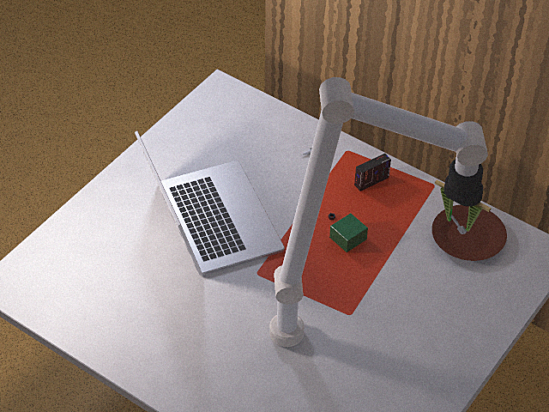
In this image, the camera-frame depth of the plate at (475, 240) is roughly 3.17 m.
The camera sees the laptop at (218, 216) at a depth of 3.20 m.
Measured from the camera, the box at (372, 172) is 3.26 m away.
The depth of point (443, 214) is 3.21 m.
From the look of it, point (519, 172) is 3.49 m from the camera.
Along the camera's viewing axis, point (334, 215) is 3.22 m out.
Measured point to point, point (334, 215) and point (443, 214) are 0.28 m apart.
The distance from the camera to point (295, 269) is 2.77 m.
